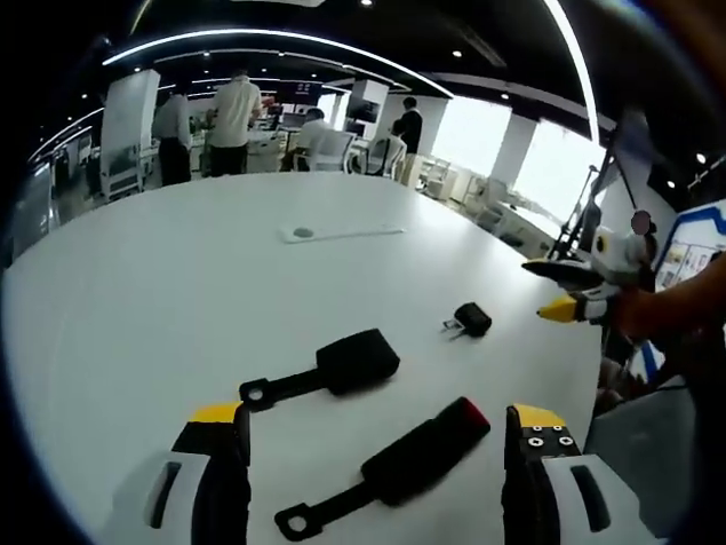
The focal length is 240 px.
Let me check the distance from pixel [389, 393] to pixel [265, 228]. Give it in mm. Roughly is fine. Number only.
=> 391
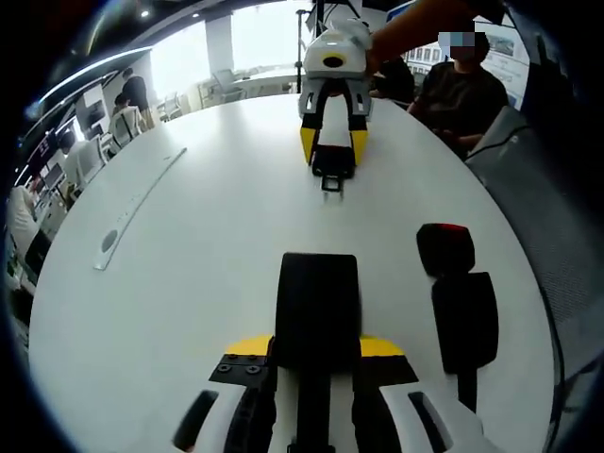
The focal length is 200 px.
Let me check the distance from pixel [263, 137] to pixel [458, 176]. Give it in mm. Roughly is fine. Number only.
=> 351
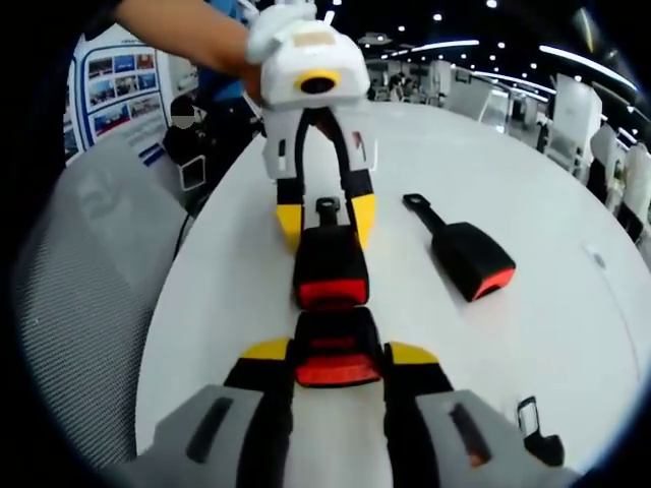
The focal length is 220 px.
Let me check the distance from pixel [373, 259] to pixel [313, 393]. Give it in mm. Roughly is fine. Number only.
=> 118
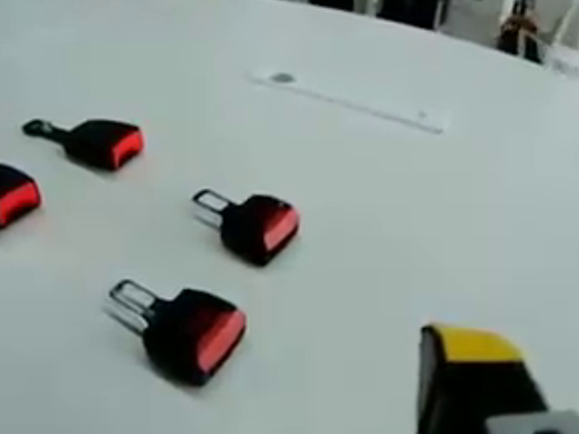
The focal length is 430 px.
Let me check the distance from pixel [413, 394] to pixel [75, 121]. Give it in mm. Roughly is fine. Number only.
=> 440
